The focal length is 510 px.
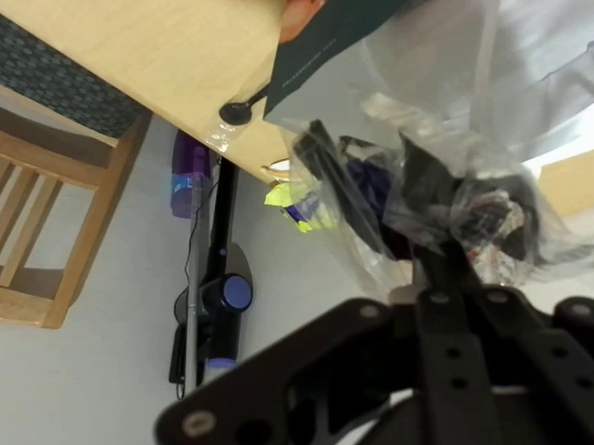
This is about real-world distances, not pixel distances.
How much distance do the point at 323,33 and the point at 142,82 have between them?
1.365 feet

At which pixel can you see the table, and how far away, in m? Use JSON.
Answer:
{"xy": [210, 35], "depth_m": 0.557}

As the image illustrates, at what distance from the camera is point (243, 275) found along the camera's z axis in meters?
1.313

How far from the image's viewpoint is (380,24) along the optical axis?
212mm

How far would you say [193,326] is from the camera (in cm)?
123.4

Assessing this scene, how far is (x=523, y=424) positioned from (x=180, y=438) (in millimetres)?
58

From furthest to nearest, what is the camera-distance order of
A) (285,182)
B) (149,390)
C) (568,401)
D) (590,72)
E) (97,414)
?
(149,390), (97,414), (285,182), (590,72), (568,401)

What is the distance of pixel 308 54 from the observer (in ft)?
0.869

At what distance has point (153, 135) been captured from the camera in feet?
4.849

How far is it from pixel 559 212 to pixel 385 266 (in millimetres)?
654

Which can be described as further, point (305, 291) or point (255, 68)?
point (305, 291)

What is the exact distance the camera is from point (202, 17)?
539 mm

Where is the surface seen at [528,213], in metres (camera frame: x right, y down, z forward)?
(0.104, -0.004, 0.219)

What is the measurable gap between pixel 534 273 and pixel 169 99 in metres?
0.527

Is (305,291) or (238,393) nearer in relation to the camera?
(238,393)

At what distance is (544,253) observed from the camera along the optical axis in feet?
0.709

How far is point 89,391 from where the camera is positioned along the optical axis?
1.130m

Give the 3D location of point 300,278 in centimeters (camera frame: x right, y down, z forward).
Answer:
(1.0, 13.1, 118.3)

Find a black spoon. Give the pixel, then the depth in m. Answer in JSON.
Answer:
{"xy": [236, 113], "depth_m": 0.647}
